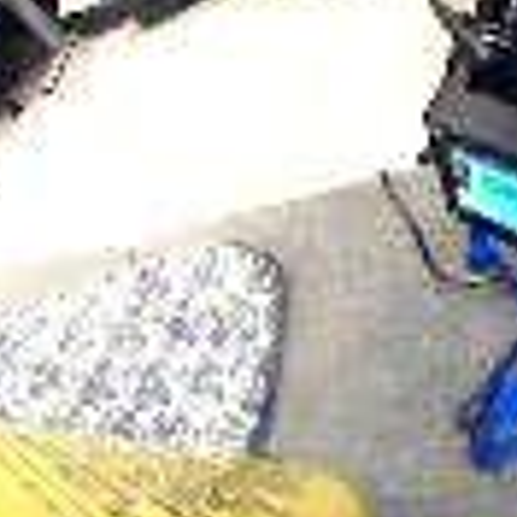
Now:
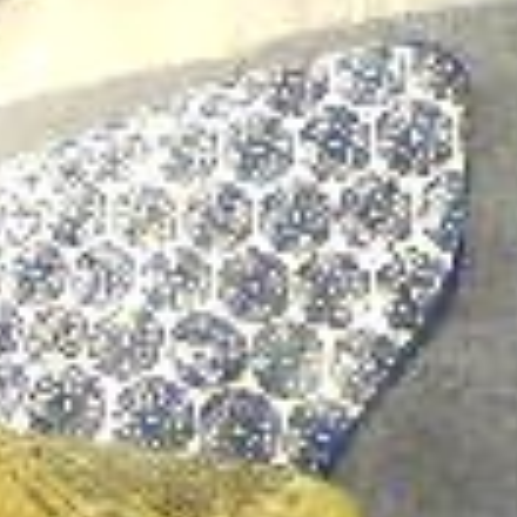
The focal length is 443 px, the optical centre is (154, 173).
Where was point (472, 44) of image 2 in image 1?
[294, 235]
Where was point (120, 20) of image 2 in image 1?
[100, 169]
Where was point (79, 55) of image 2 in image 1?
[63, 202]
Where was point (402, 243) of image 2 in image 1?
[219, 408]
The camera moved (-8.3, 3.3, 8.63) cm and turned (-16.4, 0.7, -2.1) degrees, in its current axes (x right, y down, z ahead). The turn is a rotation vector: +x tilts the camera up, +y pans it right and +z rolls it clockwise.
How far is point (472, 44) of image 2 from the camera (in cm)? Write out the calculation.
Match in image 1: (294, 235)
Lens distortion: too large to triangulate
Depth ≈ 21.0 cm
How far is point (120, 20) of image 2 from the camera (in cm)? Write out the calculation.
Match in image 1: (100, 169)
Lens distortion: too large to triangulate
Depth ≈ 129.2 cm
